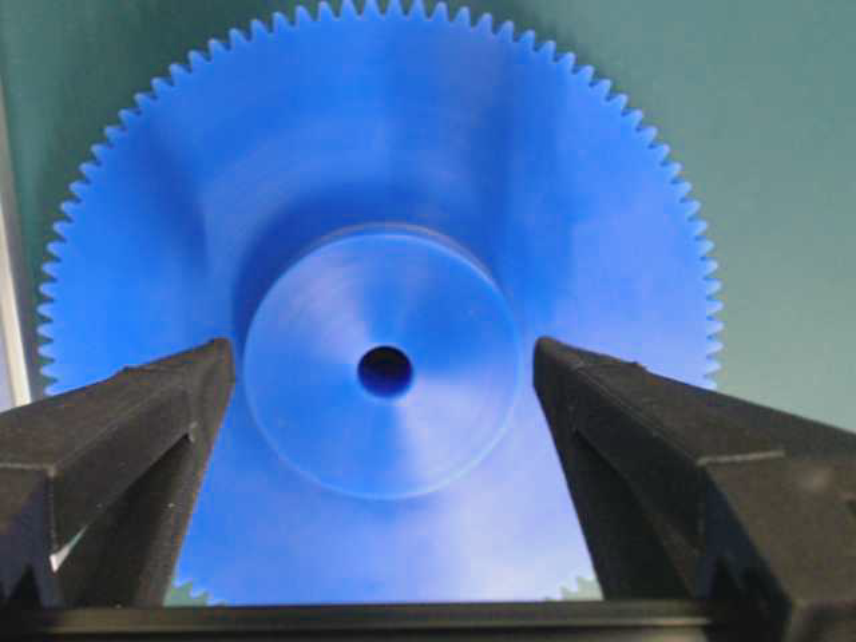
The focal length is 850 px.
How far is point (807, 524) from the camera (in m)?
0.09
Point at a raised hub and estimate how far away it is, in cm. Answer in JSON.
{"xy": [380, 361], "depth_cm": 19.8}
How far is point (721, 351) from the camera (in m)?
0.21
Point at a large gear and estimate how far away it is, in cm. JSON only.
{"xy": [380, 269], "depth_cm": 18.4}
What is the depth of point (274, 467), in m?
0.20
